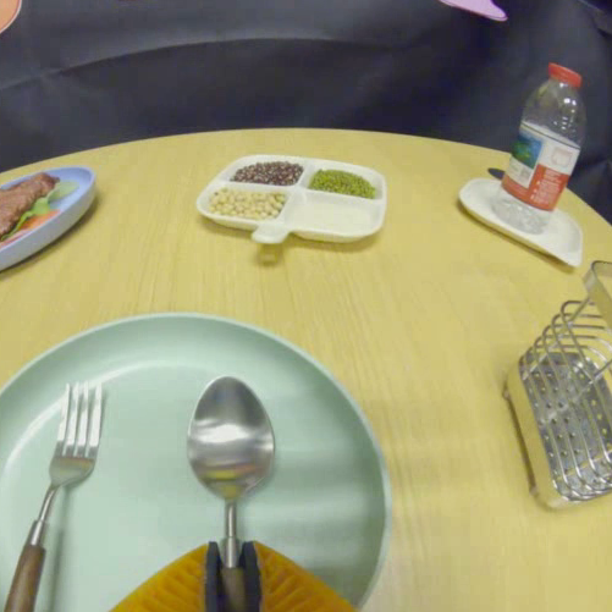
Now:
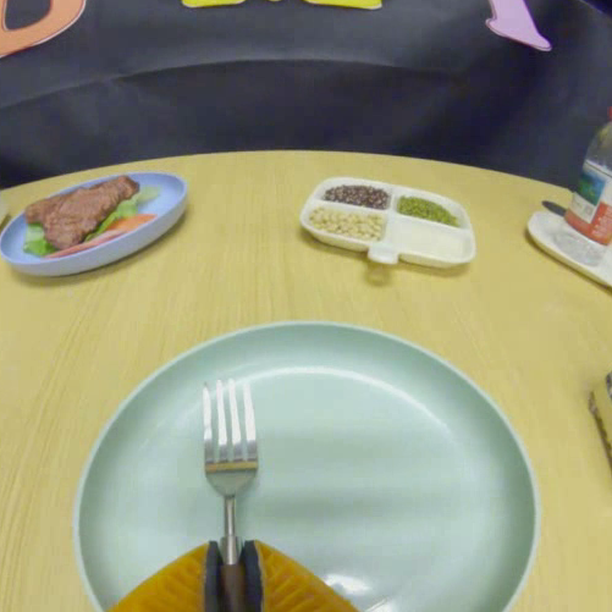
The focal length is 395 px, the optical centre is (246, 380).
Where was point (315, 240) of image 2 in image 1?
[212, 222]
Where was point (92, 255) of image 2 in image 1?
[0, 257]
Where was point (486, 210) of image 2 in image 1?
[418, 180]
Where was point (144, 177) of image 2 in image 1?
[63, 173]
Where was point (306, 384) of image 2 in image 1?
[163, 375]
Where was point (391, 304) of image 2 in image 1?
[277, 285]
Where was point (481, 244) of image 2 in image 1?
[396, 216]
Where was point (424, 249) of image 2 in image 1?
[323, 225]
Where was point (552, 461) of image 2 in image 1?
[446, 454]
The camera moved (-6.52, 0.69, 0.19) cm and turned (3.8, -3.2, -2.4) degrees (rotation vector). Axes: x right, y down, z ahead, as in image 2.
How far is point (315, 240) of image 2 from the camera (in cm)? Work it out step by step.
In image 1: (212, 222)
Lens distortion: too large to triangulate
Depth ≈ 32.1 cm
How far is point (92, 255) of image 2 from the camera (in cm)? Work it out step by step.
In image 1: (0, 257)
Lens distortion: too large to triangulate
Depth ≈ 28.7 cm
